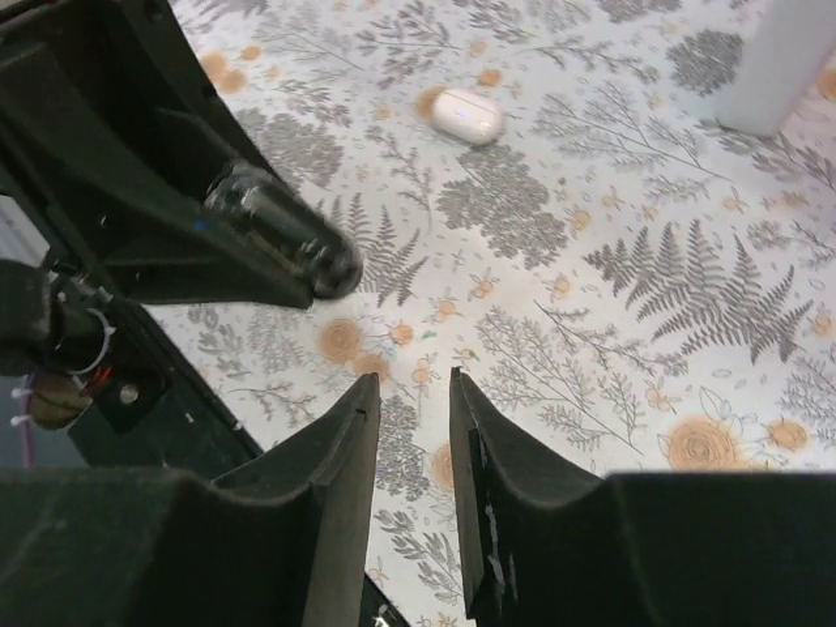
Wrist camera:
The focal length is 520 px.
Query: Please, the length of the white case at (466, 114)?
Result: ~6.9 centimeters.
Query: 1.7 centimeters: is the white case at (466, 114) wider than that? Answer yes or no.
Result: Yes.
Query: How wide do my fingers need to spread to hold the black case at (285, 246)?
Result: ~2.3 centimeters.
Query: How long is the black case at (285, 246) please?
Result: ~6.6 centimeters.
